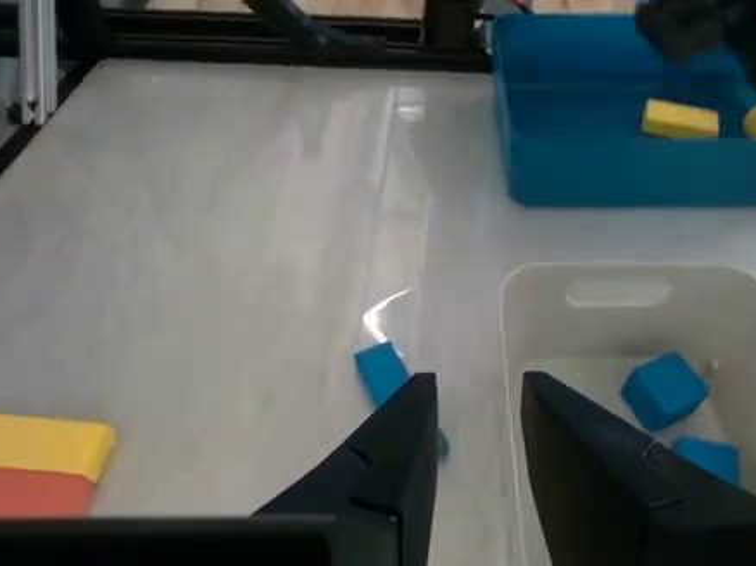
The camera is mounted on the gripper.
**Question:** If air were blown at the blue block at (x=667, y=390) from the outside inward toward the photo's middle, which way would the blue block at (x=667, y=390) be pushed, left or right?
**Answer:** Left.

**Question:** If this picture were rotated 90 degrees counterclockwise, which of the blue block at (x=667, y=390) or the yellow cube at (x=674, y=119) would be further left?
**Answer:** The yellow cube.

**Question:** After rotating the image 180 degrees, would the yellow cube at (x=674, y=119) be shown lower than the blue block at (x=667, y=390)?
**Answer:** Yes.

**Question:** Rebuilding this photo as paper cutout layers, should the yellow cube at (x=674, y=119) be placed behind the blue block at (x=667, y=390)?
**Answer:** Yes.

